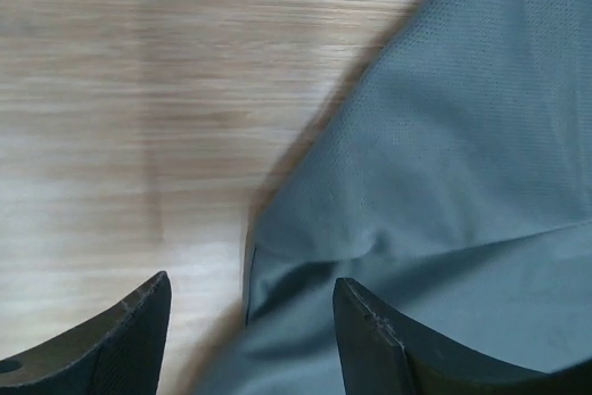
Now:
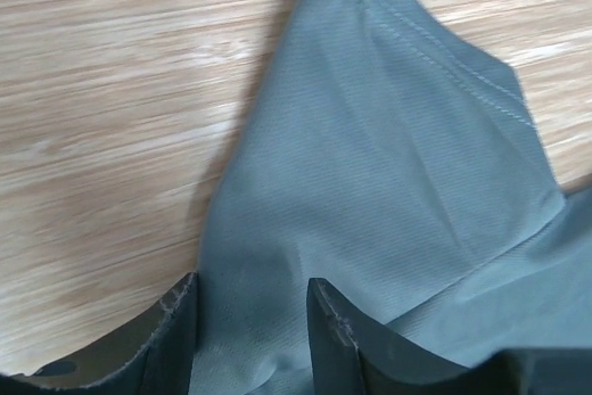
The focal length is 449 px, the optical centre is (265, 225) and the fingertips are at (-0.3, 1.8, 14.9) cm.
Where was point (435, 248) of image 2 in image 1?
[556, 188]
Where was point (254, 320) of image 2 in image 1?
[371, 189]
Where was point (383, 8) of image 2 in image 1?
out of view
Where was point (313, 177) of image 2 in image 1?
[465, 76]
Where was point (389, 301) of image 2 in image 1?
[496, 223]
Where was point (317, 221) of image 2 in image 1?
[454, 120]
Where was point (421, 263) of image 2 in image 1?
[538, 197]
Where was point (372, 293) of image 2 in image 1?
[483, 209]
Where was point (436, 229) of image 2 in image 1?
[564, 170]
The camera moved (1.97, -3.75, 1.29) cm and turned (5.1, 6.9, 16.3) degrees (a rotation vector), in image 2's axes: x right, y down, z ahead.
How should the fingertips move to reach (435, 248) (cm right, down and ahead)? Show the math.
In image 1: (556, 188)
Lens distortion: small
Without the rotation = (556, 188) rotated by (-5.1, -6.9, -16.3) degrees = (468, 162)
Parallax in y = 162 − 248 = -86 px
Pixels from centre = 162 − 225 = -63 px
Depth = (focal length × move down − pixels from centre × move ahead) ÷ parallax = (449 × (-3.75) − (-63) × 1.29) ÷ (-86) = (-1683.75 − (-81.27)) ÷ (-86) = -1602.48 ÷ (-86) = 18.6 cm
Right of the camera = (x − centre x) × depth ÷ focal length = (435 − 265) × 18.6 ÷ 449 = 7.0 cm
Down from the camera = (y − centre y) × depth ÷ focal length = (248 − 225) × 18.6 ÷ 449 = 1.0 cm
Offset = (right, down, depth) − fingertips = (7.0, 1.0, 18.6) − (-0.3, 1.8, 14.9) = (7.3, -0.8, 3.7) cm
Between the fingers? no
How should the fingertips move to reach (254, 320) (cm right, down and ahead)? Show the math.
In image 1: (371, 189)
Lens distortion: small
Without the rotation = (371, 189) rotated by (-5.1, -6.9, -16.3) degrees = (307, 209)
Parallax in y = 209 − 320 = -111 px
Pixels from centre = 209 − 225 = -16 px
Depth = (focal length × move down − pixels from centre × move ahead) ÷ parallax = (449 × (-3.75) − (-16) × 1.29) ÷ (-111) = (-1683.75 − (-20.64)) ÷ (-111) = -1663.11 ÷ (-111) = 15.0 cm
Right of the camera = (x − centre x) × depth ÷ focal length = (254 − 265) × 15.0 ÷ 449 = -0.4 cm
Down from the camera = (y − centre y) × depth ÷ focal length = (320 − 225) × 15.0 ÷ 449 = 3.2 cm
Offset = (right, down, depth) − fingertips = (-0.4, 3.2, 15.0) − (-0.3, 1.8, 14.9) = (-0.1, 1.4, 0.1) cm
Between the fingers? yes
